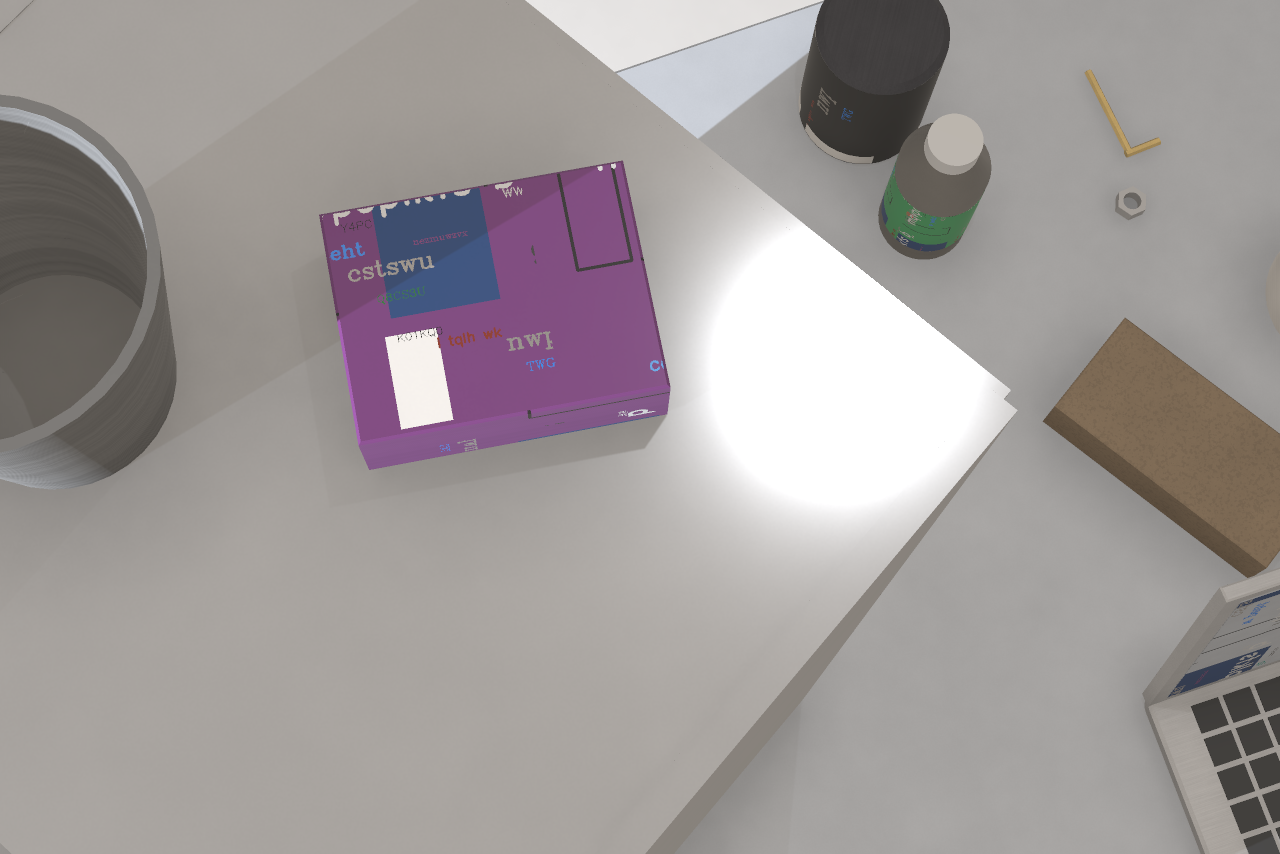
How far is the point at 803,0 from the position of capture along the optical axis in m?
2.183

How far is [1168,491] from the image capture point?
1.172m

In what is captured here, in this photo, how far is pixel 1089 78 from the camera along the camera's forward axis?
4.159 ft

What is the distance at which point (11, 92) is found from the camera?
59.1cm

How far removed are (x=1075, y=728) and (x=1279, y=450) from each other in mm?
192

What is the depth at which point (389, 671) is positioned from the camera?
0.552 meters

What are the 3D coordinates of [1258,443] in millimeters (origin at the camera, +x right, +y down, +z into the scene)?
(345, 9, 1180)

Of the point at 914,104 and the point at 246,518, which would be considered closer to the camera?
the point at 246,518

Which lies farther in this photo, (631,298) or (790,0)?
(790,0)

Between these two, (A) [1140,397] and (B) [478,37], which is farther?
(A) [1140,397]

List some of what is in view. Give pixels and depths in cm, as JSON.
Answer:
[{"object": "hex key", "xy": [1115, 123], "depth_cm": 126.0}, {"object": "bottle", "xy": [935, 187], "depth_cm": 114.9}]

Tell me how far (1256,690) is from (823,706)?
0.784ft

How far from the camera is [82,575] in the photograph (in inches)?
21.93

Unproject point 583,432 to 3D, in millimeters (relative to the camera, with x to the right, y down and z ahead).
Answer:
(-15, 1, 569)

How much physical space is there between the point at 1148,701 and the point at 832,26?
1.341ft

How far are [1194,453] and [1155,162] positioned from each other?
19.0 cm

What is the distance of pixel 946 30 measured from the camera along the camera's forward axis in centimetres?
115.9

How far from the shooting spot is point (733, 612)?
0.558 m
